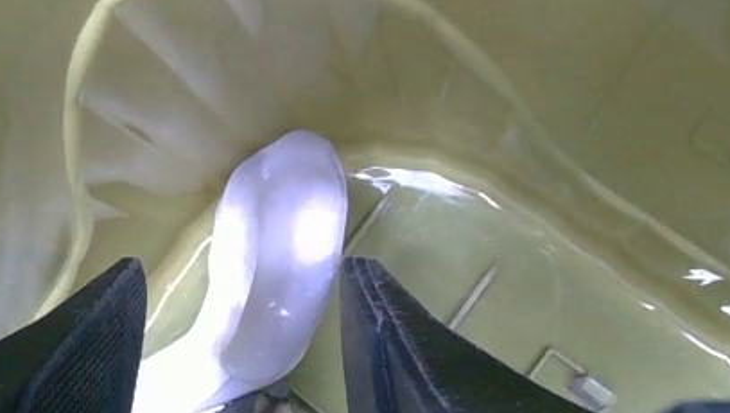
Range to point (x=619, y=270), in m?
0.191 metres.

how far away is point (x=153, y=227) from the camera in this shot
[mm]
187 millimetres.

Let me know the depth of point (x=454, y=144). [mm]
187 millimetres.

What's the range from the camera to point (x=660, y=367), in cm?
19.0 centimetres.

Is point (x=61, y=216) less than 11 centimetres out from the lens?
No.

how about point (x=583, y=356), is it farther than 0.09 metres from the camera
Yes.

